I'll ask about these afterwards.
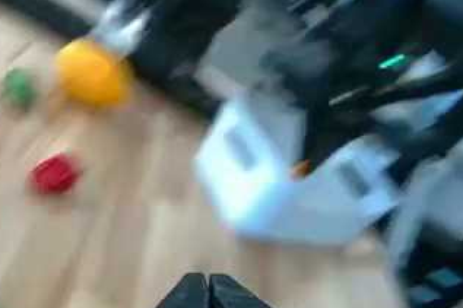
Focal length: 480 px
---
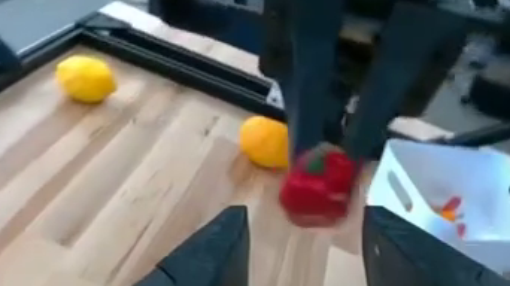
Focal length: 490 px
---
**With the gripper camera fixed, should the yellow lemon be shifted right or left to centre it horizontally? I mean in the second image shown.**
Right

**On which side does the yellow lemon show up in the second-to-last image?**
Left

